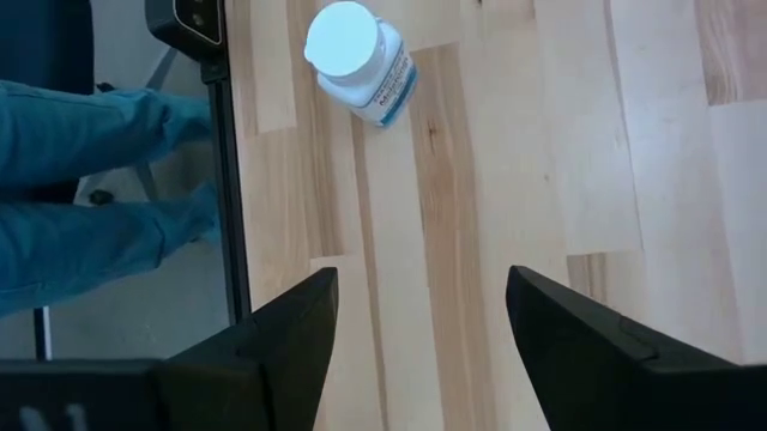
(1) How far up or down in the gripper frame must the TCP shift to be aligned with the labelled bottle @ (357,60)?
Solution: Up 6.2 cm
(2) Give me the side offset to the labelled bottle @ (357,60), measured from the fingertips.
Solution: Left 2.7 cm
(3) How far in front of the end effector tip, along its axis, is the labelled bottle @ (357,60)?
Solution: 11.6 cm
